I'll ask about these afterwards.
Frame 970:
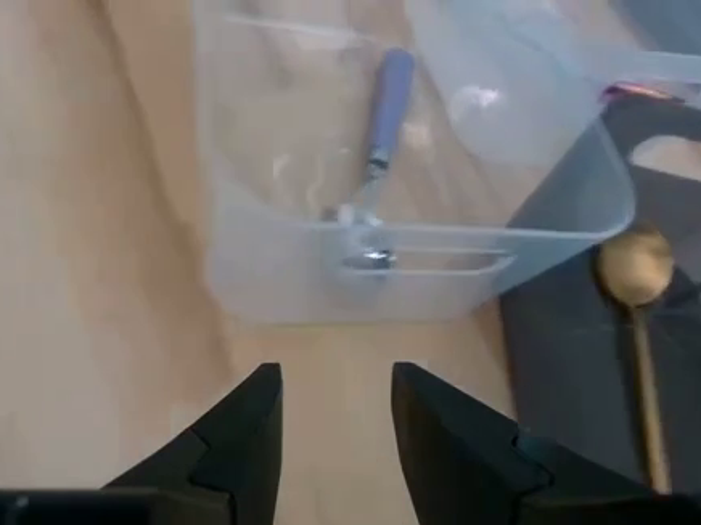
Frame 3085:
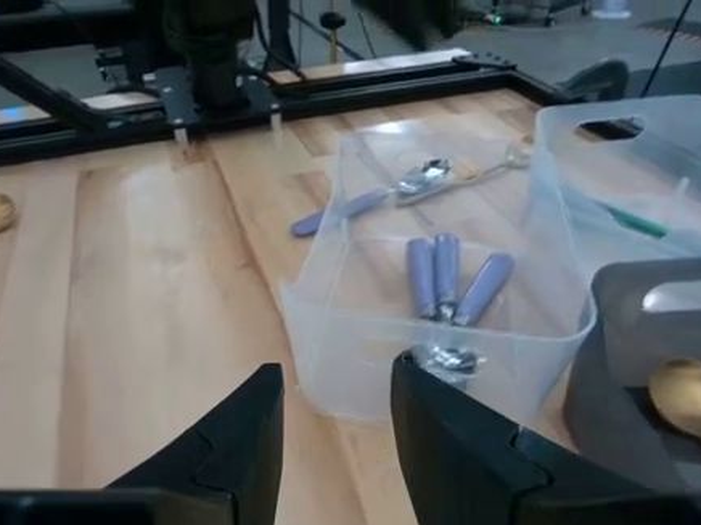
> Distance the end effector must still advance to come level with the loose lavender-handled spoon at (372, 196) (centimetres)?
35.9 cm
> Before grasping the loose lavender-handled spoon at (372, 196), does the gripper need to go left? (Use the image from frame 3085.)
no
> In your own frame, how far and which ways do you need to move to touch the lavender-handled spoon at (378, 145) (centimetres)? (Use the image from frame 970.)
right by 3.0 cm, up by 3.3 cm and forward by 17.1 cm
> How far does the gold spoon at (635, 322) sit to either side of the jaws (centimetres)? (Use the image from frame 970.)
right by 15.4 cm
